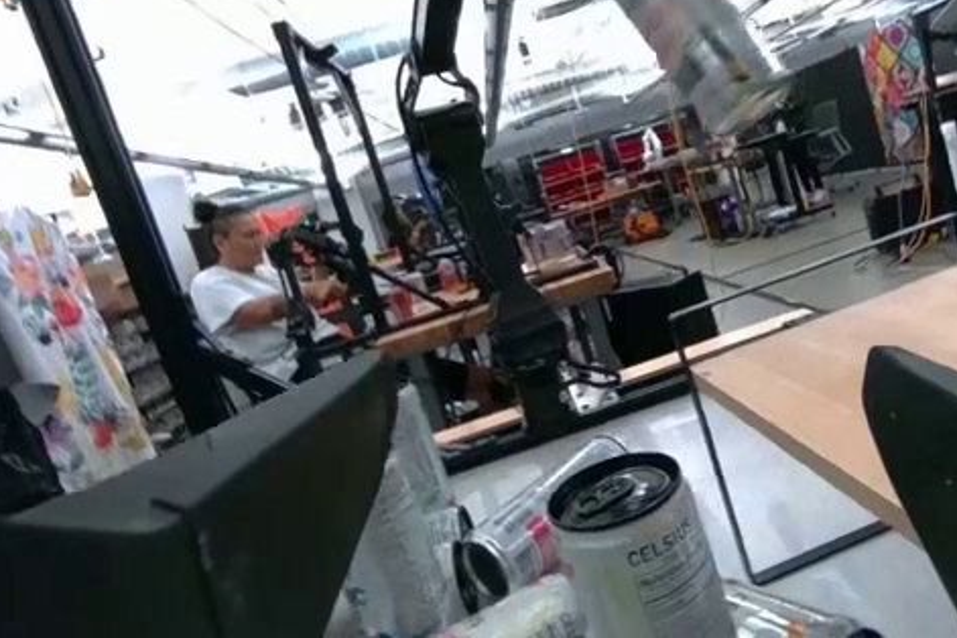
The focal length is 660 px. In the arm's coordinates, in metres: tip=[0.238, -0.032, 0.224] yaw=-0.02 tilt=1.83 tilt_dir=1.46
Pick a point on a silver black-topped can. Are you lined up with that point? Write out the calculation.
Silver black-topped can: at (626, 547)
Spot straight below the gripper: below the picture
Error right in the picture ≈ -0.018 m
Error up in the picture ≈ 0.115 m
Picture right, in the arm's axes = (cos(yaw), sin(yaw)) = (cos(-0.02), sin(-0.02)) = (1.000, -0.020)
Picture up, in the arm's axes = (-sin(yaw), cos(yaw)) = (0.020, 1.000)
Move = error right * picture right + error up * picture up = -0.018 * (1.000, -0.020) + 0.115 * (0.020, 1.000) = (-0.016, 0.115) m
Target = tip + move = (0.238, -0.032) + (-0.016, 0.115) = (0.222, 0.083) m
Length of the move = sqrt((-0.016)^2 + 0.115^2) = 0.116 m
Lined up (within 0.02 m)? 0.116 >= 0.02, so no
